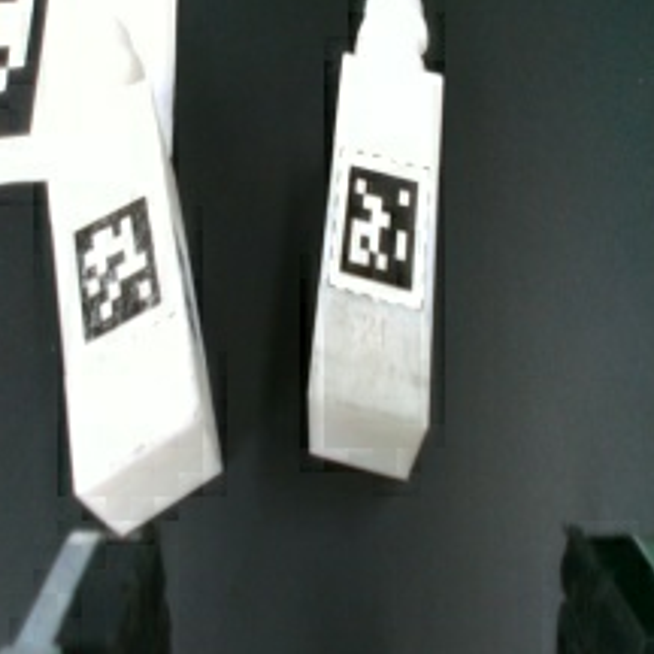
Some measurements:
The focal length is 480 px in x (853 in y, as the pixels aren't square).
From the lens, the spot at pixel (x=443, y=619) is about 13.6 centimetres away.
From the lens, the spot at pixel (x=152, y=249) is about 12.7 centimetres away.
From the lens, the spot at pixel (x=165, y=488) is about 13.1 centimetres away.
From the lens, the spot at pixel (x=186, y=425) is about 11.5 centimetres away.
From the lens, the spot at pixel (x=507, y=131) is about 17.5 centimetres away.
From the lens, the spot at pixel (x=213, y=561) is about 13.7 centimetres away.
